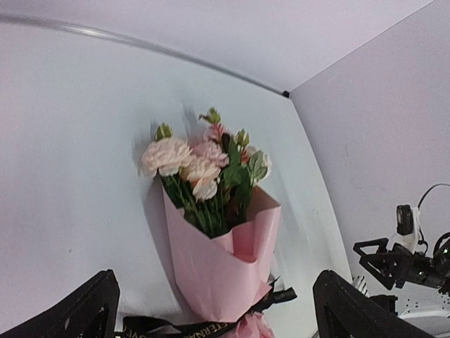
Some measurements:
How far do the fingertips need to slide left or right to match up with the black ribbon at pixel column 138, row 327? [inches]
Left by 3.6 inches
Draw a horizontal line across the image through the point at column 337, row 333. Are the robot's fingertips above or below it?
Above
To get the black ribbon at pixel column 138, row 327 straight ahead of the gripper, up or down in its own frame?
Down
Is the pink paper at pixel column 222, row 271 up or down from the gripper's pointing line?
Down
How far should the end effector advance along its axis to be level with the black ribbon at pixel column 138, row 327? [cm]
5.5 centimetres
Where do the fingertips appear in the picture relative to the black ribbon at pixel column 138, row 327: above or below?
Above
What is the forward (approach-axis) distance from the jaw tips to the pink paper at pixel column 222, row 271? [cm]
12.1 centimetres
